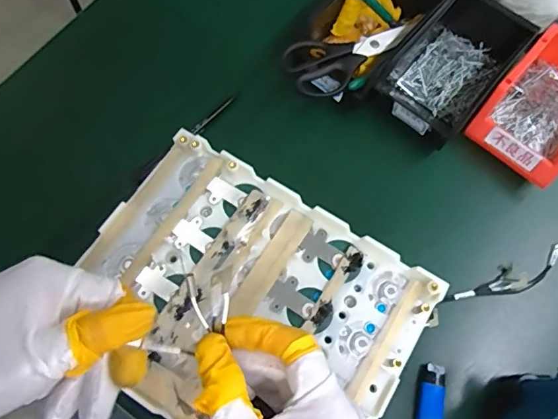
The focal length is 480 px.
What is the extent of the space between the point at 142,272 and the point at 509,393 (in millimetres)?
355

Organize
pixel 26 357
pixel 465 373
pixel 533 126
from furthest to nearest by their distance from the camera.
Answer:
pixel 533 126 → pixel 465 373 → pixel 26 357

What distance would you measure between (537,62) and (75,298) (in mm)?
557

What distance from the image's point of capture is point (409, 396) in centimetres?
46.7

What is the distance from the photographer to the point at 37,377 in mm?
230

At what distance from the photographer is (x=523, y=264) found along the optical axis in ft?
1.685

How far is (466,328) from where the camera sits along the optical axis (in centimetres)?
49.9

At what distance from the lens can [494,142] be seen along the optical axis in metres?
0.527

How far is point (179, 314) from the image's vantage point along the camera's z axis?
343mm

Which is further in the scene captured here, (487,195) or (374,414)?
(487,195)

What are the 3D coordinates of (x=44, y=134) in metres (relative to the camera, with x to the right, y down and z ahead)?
(-0.293, -0.095, 0.615)

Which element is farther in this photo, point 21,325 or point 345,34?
point 345,34

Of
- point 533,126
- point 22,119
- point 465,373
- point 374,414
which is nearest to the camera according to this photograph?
point 374,414

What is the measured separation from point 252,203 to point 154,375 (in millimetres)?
137

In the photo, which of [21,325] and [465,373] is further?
[465,373]

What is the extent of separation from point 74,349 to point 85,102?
0.466 metres

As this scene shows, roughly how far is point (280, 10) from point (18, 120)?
0.363 meters

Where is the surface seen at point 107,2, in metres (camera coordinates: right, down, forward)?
(-0.219, -0.264, 0.618)

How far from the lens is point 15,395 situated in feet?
0.759

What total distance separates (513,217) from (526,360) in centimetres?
15.2

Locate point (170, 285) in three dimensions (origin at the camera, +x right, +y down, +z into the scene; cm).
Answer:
(-7.7, 5.4, 35.3)

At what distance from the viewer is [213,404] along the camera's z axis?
246mm

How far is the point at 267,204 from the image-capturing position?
1.212ft
